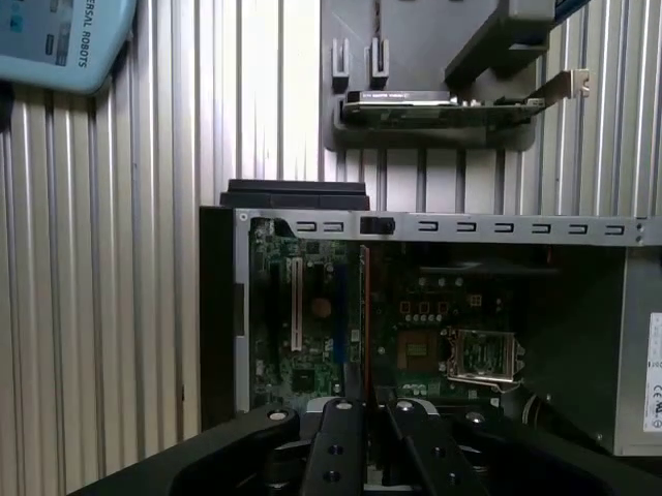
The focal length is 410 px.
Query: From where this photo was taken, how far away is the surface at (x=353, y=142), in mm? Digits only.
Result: 390
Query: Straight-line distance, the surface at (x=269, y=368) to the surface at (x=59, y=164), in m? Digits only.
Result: 0.281
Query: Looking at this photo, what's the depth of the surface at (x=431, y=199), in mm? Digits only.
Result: 402
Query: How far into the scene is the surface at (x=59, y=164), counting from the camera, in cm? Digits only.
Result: 38.8
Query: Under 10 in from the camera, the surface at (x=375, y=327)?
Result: no
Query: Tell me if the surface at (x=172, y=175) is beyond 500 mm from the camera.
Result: no
